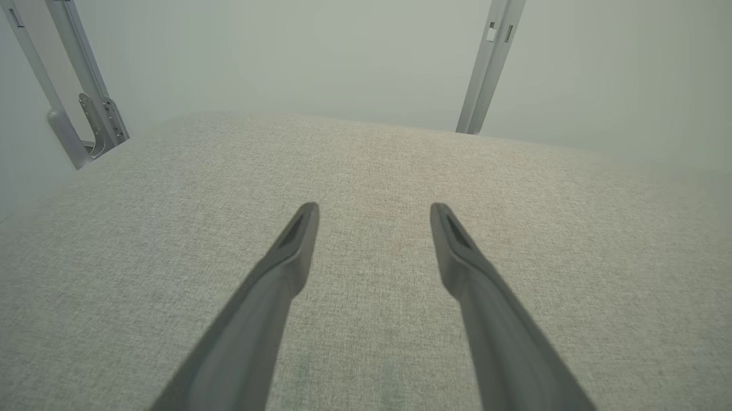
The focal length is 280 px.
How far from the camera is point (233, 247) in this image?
0.679 ft

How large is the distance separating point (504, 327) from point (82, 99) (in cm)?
103.2

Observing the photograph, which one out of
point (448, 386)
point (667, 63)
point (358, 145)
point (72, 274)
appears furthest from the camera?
point (667, 63)

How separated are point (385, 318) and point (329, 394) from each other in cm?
5.2

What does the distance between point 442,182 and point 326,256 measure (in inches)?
6.01

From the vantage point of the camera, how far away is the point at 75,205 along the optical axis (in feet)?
0.773

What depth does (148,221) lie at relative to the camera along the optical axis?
22.3cm

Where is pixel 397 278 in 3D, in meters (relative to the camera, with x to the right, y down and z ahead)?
(0.021, 0.060, 0.197)

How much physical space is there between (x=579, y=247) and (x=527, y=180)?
103 mm

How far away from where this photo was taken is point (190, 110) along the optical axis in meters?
0.735

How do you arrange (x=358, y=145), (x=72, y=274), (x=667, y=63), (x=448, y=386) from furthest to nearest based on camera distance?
(x=667, y=63)
(x=358, y=145)
(x=72, y=274)
(x=448, y=386)

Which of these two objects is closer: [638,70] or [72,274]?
[72,274]

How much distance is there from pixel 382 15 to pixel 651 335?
663mm

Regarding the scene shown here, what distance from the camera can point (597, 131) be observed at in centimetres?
71.9

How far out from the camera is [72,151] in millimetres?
665

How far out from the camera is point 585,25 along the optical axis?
59.2 cm

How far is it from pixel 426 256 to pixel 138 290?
0.657 ft

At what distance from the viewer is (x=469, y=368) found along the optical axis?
0.157 metres

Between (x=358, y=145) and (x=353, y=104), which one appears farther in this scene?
(x=353, y=104)

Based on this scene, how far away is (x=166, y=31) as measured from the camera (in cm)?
62.9

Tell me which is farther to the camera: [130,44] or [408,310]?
[130,44]

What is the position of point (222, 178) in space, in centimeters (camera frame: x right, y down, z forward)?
(-14.4, -1.5, 27.3)

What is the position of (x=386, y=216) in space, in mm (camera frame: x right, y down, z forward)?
(17, 19, 245)
